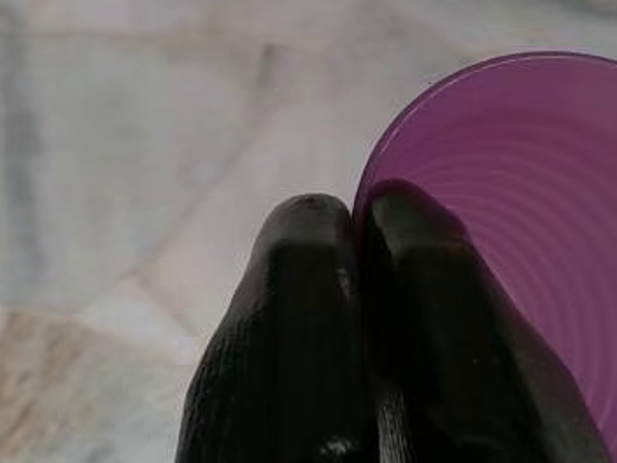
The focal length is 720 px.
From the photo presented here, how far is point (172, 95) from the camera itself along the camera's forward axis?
0.788 metres

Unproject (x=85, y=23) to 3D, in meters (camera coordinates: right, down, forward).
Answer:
(-0.262, -0.244, 0.811)

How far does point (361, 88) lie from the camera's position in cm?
75.6

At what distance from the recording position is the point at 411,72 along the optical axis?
75.2 cm

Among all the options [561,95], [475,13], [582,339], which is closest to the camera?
[561,95]

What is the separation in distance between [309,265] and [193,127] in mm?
731

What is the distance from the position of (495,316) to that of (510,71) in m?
0.063

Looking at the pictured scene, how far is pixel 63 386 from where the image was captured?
30.73 inches

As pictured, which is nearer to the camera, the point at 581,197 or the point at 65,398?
the point at 581,197

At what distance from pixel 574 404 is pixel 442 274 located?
16 mm

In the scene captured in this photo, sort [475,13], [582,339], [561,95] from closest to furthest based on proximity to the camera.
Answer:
[561,95] < [582,339] < [475,13]

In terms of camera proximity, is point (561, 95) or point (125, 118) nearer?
point (561, 95)

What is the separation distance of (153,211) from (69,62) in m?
0.209

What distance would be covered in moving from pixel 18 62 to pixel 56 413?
1.325 feet

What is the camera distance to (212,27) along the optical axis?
787mm

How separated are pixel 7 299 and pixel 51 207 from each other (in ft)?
0.372

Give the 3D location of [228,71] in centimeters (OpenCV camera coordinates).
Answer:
(-8.8, -18.0, 78.0)

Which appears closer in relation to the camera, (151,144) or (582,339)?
(582,339)

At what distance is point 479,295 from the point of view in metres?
0.067

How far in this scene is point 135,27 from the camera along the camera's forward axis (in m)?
0.801

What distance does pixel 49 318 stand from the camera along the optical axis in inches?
31.17

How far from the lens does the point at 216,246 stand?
29.92 inches

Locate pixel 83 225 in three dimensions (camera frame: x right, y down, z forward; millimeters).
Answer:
(-251, -8, 793)
